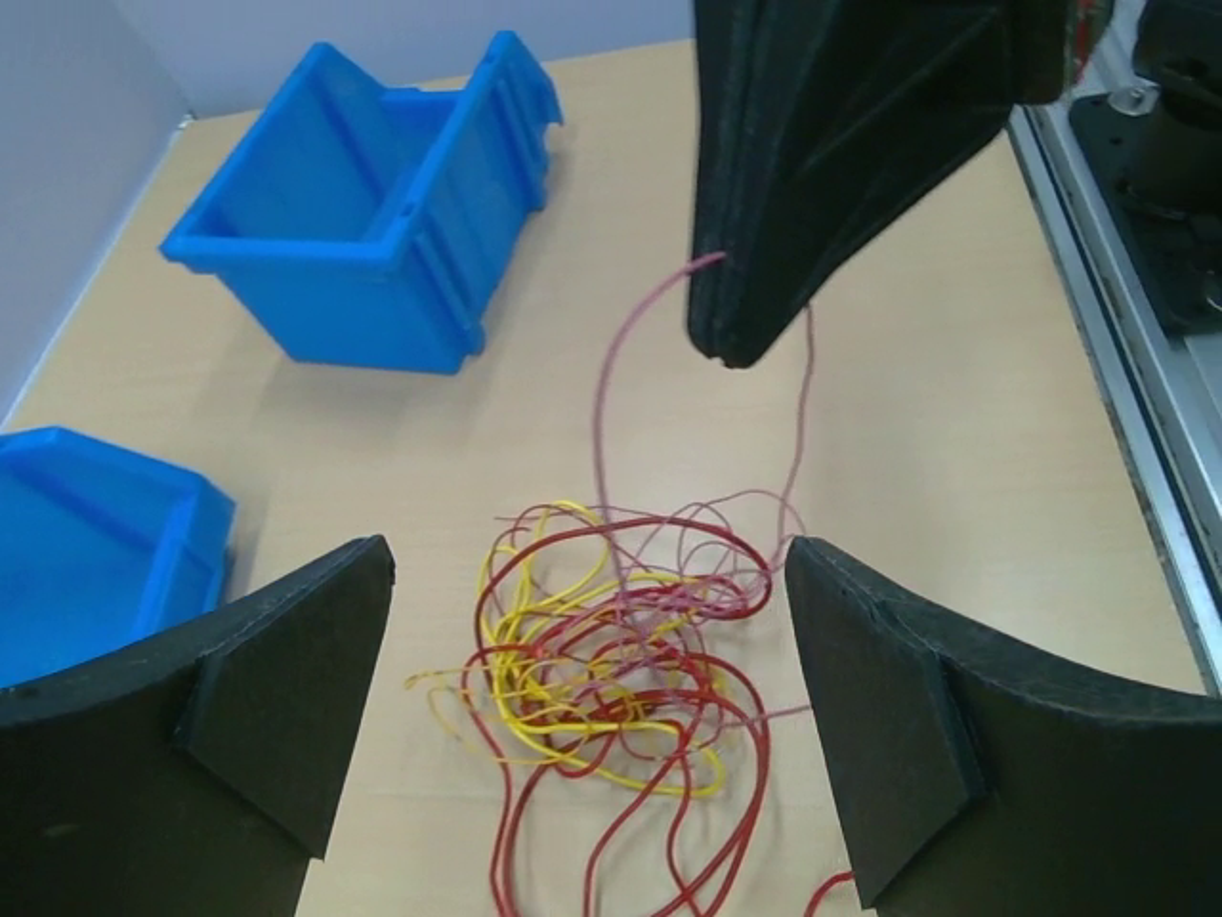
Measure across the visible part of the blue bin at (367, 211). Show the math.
Physical size ≈ 24.9 cm
Edges: (282, 347), (517, 39)
Size in the image = √((517 − 282)² + (347 − 39)²) = 387 px
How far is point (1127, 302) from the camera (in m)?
0.396
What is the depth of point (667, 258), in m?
0.492
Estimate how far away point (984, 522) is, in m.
0.355
